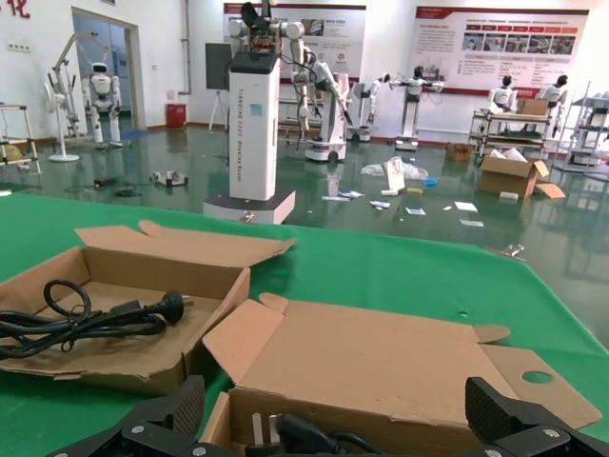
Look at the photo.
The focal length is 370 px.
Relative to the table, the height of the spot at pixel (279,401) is 5cm.
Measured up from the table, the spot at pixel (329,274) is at 0cm.
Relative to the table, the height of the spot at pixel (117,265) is 3cm.
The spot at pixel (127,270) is 2cm above the table.
